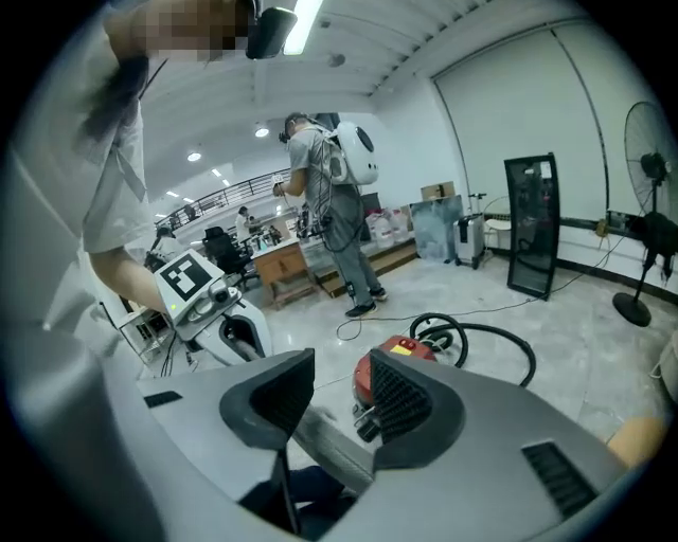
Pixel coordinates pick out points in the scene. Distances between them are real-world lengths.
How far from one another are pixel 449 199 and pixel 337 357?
2095mm

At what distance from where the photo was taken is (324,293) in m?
2.081

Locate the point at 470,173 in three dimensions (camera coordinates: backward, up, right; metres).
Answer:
(-1.624, 1.363, 1.762)

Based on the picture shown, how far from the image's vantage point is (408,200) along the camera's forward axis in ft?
8.706

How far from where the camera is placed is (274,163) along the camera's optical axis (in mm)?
6054

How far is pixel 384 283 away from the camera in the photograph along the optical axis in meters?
1.894

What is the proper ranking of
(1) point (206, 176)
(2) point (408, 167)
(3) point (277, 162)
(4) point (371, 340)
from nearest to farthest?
(4) point (371, 340)
(2) point (408, 167)
(1) point (206, 176)
(3) point (277, 162)

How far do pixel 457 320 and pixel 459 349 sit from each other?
0.930 ft

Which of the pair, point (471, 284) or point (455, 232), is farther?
point (455, 232)

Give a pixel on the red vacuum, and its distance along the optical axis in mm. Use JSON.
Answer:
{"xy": [364, 374], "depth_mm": 437}

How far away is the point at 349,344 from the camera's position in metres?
1.153

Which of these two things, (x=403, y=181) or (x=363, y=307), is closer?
(x=363, y=307)

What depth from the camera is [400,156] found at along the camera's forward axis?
7.595 ft

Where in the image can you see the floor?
[550, 318]

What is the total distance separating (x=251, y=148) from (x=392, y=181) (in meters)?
6.301

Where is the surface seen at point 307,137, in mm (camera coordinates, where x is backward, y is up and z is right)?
(-885, 925, -238)

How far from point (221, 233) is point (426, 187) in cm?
344.5

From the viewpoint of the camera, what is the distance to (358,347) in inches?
43.04

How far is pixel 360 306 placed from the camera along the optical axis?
1421 mm
